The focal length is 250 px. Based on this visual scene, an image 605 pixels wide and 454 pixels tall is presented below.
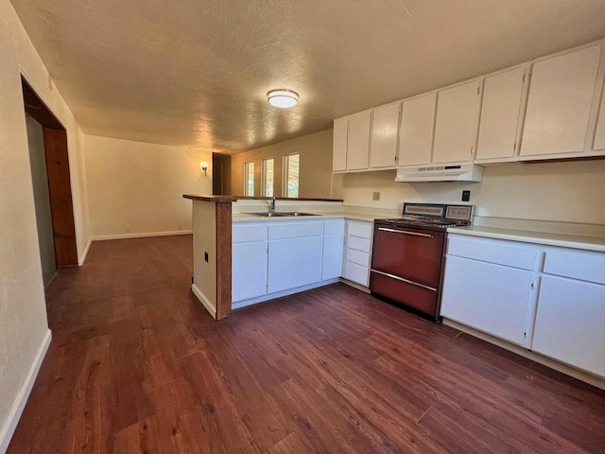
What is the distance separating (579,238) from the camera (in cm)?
183

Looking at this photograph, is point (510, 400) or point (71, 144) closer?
point (510, 400)

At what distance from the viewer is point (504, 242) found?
1978 mm

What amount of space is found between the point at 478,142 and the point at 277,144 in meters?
4.16

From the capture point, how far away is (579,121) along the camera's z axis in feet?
5.95

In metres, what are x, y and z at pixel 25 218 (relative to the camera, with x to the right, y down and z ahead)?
(-1.75, -0.05, 1.61)

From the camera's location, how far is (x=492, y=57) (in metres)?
1.99

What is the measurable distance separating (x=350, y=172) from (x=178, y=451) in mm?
3250

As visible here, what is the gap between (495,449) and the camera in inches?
48.3

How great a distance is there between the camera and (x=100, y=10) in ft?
5.28

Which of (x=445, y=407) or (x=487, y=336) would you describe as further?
(x=487, y=336)

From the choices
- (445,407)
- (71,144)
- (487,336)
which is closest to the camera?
(445,407)

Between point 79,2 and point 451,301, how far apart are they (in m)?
3.46

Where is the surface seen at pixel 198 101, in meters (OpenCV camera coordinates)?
(-1.29, -1.56, 3.17)

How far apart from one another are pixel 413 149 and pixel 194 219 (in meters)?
2.58

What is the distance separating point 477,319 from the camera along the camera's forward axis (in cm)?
215

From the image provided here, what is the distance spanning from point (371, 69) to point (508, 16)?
0.94m

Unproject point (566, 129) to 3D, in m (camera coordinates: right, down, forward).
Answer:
(1.93, -0.71, 1.86)

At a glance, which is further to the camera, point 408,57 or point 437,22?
point 408,57

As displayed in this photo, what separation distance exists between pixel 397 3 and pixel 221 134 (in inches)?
163

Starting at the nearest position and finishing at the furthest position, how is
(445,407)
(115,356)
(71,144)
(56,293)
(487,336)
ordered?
(445,407) → (115,356) → (487,336) → (56,293) → (71,144)

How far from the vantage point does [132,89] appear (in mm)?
2832

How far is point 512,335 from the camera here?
1.97 meters
